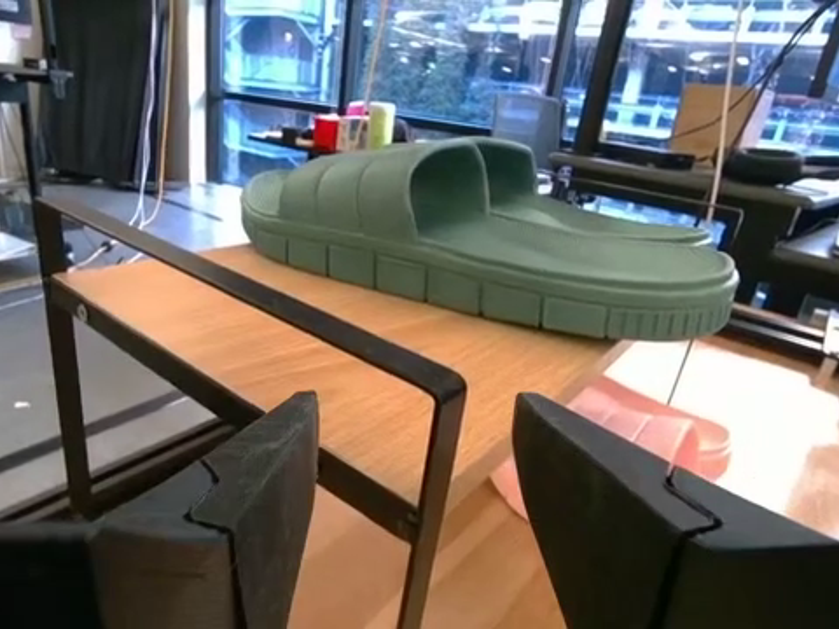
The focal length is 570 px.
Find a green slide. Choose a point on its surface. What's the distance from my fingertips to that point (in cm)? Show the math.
Where the fingertips would meet: pixel (421, 419), depth ≈ 11.0 cm
Green slide: pixel (376, 219), depth ≈ 22.9 cm
Ahead = object depth - fingertip depth = 22.9 - 11.0 = 11.9 cm
Right of the fingertips ≈ -0.7 cm
Down from the fingertips ≈ -6.0 cm
Distance = √(ahead² + right² + down²) = √(11.9² + (-0.7)² + (-6.0)²) = 13.3 cm
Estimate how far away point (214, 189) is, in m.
4.703
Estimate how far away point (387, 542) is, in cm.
29.7
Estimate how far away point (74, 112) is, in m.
4.433
